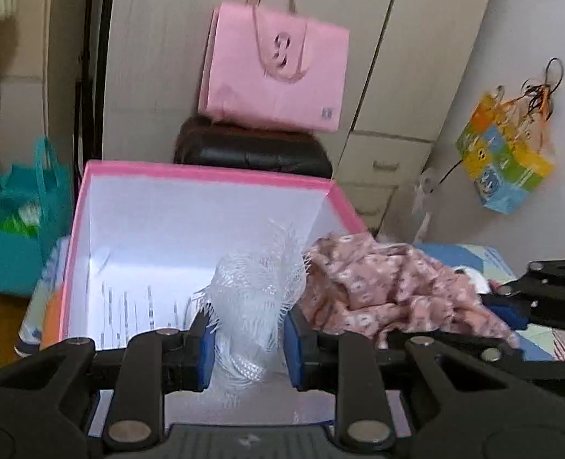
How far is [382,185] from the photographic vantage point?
136.7 centimetres

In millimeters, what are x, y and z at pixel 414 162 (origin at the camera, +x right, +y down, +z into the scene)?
(456, -228, 1341)

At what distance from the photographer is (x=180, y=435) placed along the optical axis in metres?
0.06

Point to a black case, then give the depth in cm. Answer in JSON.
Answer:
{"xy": [253, 149], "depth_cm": 89.5}

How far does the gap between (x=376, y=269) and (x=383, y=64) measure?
104.3 centimetres

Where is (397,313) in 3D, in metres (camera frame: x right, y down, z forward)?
(0.047, 0.034, 0.160)

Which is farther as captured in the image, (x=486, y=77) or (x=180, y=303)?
(x=486, y=77)

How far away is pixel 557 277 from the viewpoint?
0.543ft

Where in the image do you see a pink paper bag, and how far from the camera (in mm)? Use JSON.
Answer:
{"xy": [274, 72], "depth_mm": 866}

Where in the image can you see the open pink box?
[198,170]

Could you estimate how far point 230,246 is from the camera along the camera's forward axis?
36.3cm

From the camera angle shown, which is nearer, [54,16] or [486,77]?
[54,16]

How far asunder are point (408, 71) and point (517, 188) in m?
0.46

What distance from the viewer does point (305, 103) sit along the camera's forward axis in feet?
2.97

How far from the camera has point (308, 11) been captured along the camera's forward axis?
0.91 m

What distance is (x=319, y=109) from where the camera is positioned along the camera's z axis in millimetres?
920

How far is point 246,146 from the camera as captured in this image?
0.89 metres

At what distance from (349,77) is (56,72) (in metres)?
0.82

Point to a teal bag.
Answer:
(18, 230)

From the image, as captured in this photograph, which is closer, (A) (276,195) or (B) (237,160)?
(A) (276,195)

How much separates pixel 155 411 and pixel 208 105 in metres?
0.84
